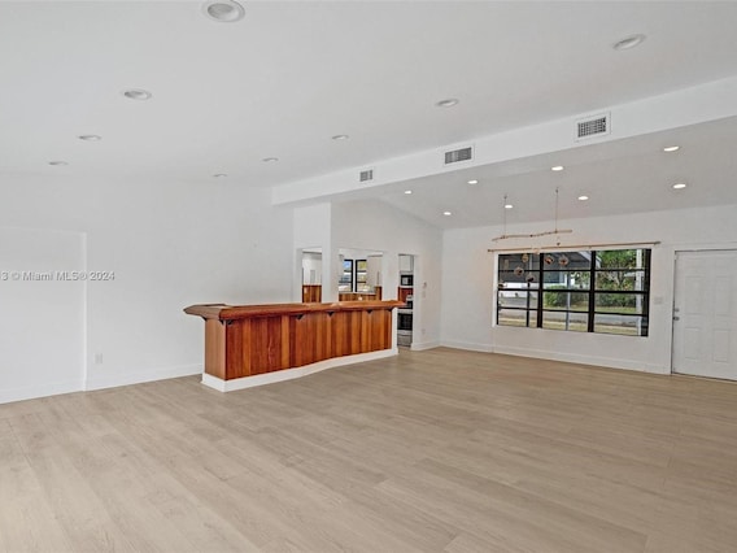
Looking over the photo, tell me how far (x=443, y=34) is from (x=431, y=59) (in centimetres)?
28

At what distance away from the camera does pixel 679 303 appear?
6933 mm

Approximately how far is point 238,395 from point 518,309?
18.3 feet

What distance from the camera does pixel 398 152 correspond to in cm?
479

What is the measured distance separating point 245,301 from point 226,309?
165 cm

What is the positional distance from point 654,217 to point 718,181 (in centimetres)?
133

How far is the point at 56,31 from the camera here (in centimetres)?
221

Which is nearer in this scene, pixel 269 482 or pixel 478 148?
pixel 269 482

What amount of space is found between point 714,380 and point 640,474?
442cm

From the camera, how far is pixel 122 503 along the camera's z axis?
2734mm

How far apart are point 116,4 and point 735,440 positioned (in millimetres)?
5628

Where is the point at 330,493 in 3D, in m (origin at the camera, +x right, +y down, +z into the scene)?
(-0.25, 1.42, 2.90)

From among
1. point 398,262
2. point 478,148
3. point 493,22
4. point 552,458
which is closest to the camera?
point 493,22

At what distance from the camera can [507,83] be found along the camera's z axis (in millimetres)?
3031

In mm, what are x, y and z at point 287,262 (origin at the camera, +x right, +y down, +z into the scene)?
(-1368, -228, 7476)

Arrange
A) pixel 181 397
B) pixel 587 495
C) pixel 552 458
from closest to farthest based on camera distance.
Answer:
pixel 587 495, pixel 552 458, pixel 181 397

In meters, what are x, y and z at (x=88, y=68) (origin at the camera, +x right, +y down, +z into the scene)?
(-1.65, -1.23, 2.61)

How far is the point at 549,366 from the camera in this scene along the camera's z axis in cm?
737

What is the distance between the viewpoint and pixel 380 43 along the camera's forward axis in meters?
2.44

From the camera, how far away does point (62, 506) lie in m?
2.69

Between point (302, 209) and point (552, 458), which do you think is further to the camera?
point (302, 209)

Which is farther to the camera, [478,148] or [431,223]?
[431,223]

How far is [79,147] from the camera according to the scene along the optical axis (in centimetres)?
415
